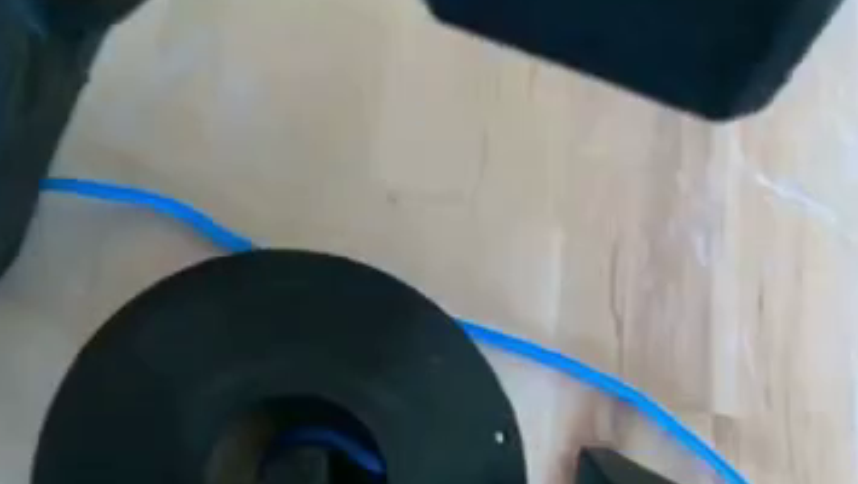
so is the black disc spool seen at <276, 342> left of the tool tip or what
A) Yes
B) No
A)
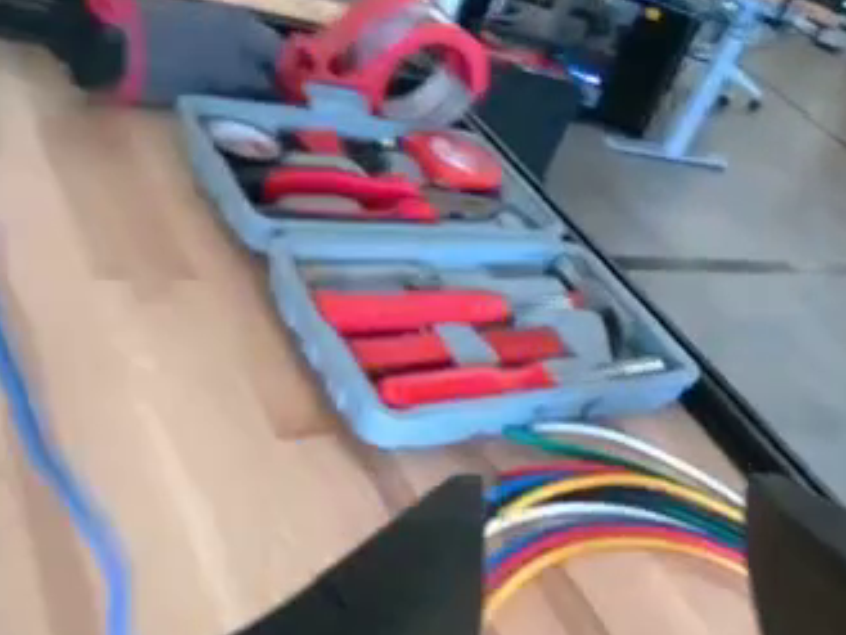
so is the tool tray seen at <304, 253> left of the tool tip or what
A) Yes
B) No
A)
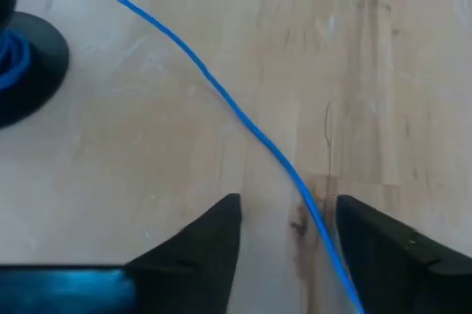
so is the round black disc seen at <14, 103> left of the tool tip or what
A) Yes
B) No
A)
